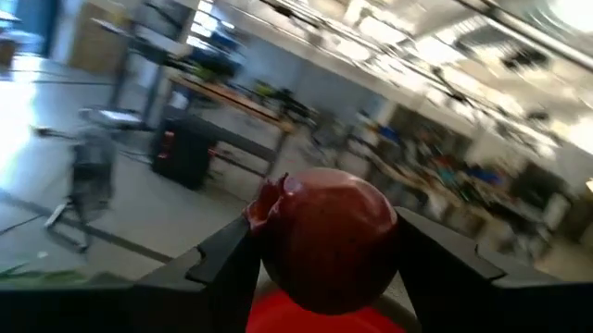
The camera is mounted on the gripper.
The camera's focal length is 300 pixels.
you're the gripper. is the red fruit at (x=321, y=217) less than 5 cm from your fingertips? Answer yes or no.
yes

